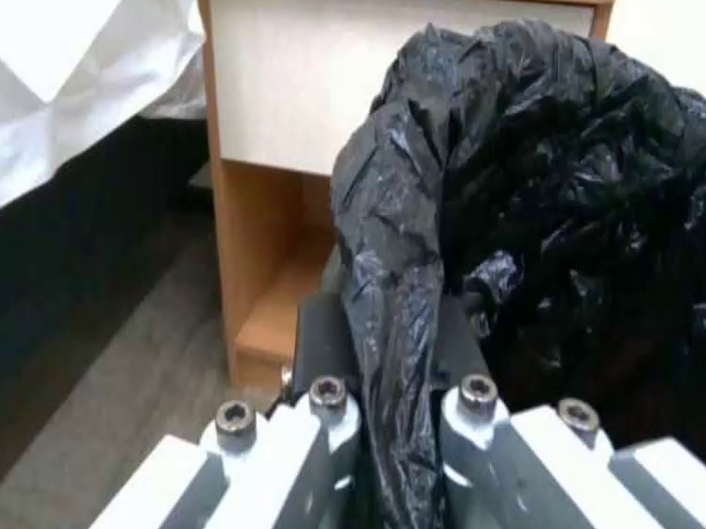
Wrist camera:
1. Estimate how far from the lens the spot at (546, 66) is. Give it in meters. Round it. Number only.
0.16
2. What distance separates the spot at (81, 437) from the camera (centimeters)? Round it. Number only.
60
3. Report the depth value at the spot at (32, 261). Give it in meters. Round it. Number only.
0.41
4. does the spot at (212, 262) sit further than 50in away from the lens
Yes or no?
no
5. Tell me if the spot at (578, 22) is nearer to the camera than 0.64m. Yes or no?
yes
